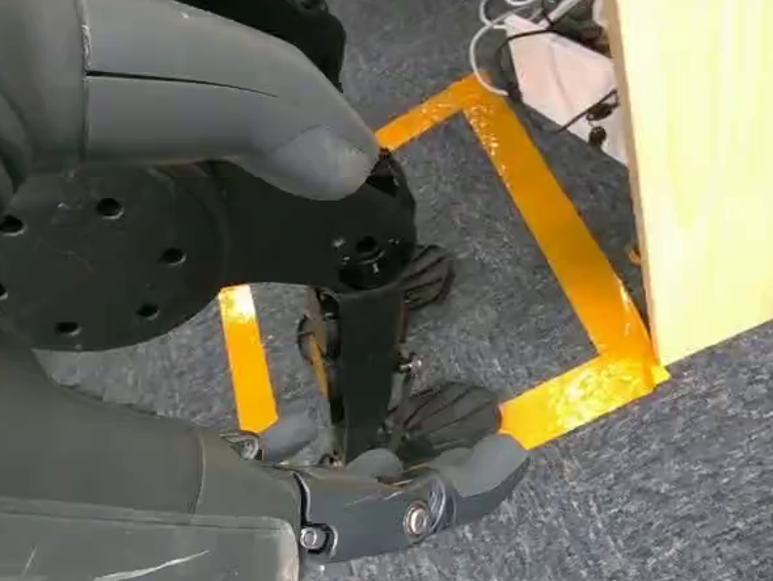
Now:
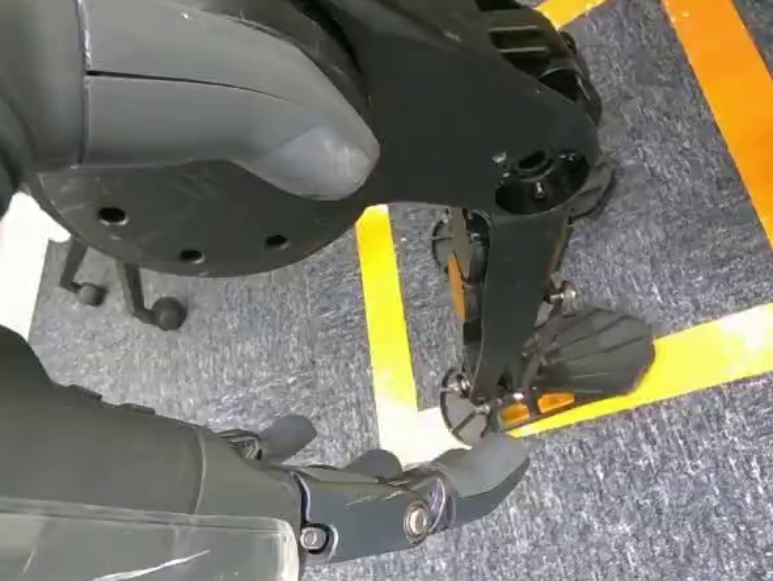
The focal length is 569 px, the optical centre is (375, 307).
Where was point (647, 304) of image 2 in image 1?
[491, 375]
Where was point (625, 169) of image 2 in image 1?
[460, 262]
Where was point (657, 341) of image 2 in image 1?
[502, 405]
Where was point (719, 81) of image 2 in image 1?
[523, 189]
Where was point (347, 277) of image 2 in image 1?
[218, 377]
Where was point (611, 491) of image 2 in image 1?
[480, 550]
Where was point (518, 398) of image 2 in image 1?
hidden
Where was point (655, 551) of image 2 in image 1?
out of view
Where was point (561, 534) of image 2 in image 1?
out of view
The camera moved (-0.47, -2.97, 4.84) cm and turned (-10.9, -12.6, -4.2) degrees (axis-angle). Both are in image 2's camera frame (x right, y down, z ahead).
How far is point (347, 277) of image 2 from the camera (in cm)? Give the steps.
In image 1: (218, 377)
Lens distortion: small
With the camera's turn undone = (218, 377) rotated by (10.9, 12.6, 4.2) degrees = (347, 261)
Disparity in y = 261 - 277 = -16 px
Pixels from centre = 261 - 307 = -46 px
Depth = (focal length · move down - pixels from centre · move ahead) / disparity = (569 · (-2.97) - (-46) · 4.84) / (-16) = (-1689.93 - (-222.64)) / (-16) = -1467.29 / (-16) = 91.7 cm
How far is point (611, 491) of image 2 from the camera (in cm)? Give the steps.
In image 1: (480, 550)
Lens distortion: small
With the camera's turn undone = (480, 550) rotated by (10.9, 12.6, 4.2) degrees = (591, 452)
Disparity in y = 452 - 491 = -39 px
Pixels from centre = 452 - 307 = 145 px
Depth = (focal length · move down - pixels from centre · move ahead) / disparity = (569 · (-2.97) - 145 · 4.84) / (-39) = (-1689.93 - 701.8) / (-39) = -2391.73 / (-39) = 61.3 cm
